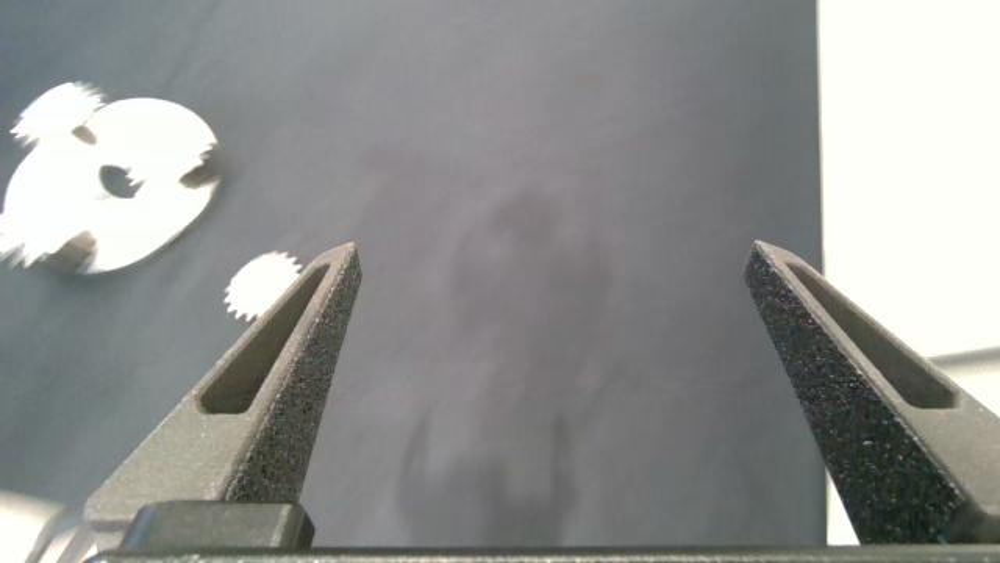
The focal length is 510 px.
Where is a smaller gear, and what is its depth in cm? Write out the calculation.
Location: (261, 280)
Opposite edges: (231, 312), (287, 255)
Size in pixels = sqrt((287 - 231)**2 + (312 - 255)**2) = 80 px
True size ~ 6.2 cm
Distance from the camera = focal length * true size / size in pixels = 510 * 6.2 / 80 = 39.5 cm
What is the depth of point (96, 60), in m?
0.46
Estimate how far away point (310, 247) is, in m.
0.42
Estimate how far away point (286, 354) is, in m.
0.09
